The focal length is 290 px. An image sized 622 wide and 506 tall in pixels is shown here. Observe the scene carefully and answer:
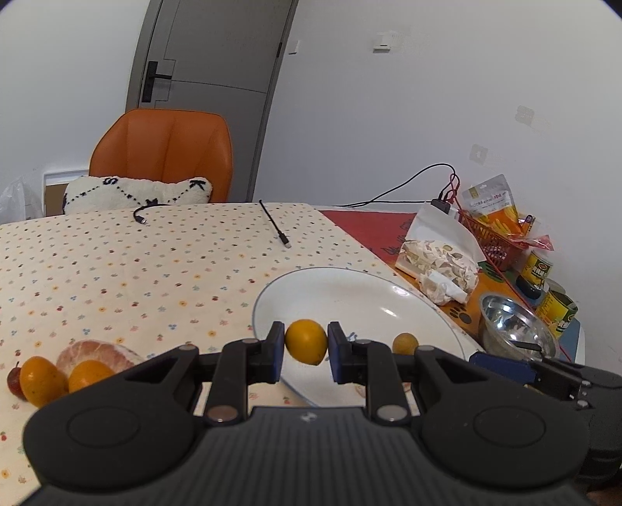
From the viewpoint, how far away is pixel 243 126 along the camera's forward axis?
1.64m

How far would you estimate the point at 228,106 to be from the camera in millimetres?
1509

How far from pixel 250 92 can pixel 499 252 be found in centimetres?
159.6

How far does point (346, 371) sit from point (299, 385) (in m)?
0.13

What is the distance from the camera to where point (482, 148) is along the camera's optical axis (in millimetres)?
716

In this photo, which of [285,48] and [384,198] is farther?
[285,48]

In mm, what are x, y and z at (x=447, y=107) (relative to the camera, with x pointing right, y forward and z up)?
(460, 781, 506)

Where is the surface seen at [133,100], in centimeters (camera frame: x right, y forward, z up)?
(-94.0, 116.5, 85.8)

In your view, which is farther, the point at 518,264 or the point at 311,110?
the point at 311,110

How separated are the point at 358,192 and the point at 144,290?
1023 mm

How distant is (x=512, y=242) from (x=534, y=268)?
9.3cm

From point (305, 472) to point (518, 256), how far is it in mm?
796

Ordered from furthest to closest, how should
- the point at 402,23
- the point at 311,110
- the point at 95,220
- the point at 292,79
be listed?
the point at 292,79
the point at 311,110
the point at 402,23
the point at 95,220

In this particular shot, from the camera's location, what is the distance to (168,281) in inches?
11.82

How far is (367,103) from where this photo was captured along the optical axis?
105.3 centimetres

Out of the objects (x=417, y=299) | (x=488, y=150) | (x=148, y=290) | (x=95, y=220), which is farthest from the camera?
(x=488, y=150)

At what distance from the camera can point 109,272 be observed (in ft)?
0.93

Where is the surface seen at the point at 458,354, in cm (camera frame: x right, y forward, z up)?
(14.8, 24.6, -9.2)

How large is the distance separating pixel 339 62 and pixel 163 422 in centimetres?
146.7

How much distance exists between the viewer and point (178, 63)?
1.19 meters

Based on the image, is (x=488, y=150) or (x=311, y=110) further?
(x=311, y=110)

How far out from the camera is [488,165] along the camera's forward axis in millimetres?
711

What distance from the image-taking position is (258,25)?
1296mm
